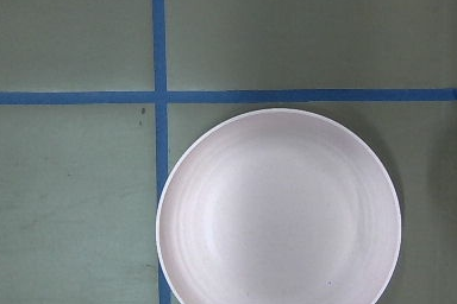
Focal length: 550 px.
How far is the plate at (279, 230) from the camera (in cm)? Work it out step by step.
Actual span ≈ 20.0 cm
Edge pixels: (156, 229), (401, 229)
Span in pixels = 401 - 156 = 245 px
Depth = focal length · actual span / span in pixels = 550 · 20.0 / 245 = 44.9 cm
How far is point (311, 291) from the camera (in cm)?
47.8
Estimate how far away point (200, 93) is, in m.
0.464
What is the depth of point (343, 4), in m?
0.460
